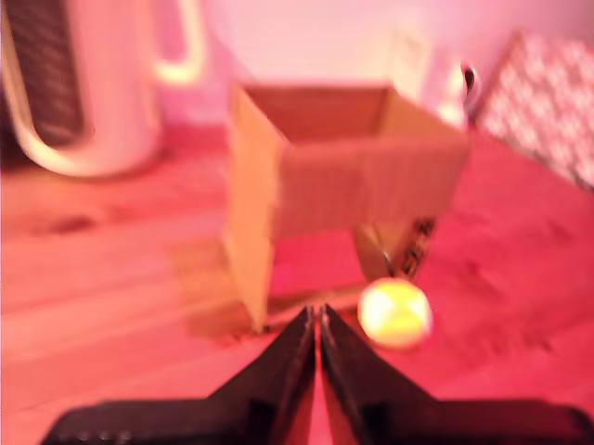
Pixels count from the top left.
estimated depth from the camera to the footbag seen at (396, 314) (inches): 13
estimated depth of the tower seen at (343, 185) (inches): 11
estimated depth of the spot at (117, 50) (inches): 17
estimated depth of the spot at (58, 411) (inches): 11
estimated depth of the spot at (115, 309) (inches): 14
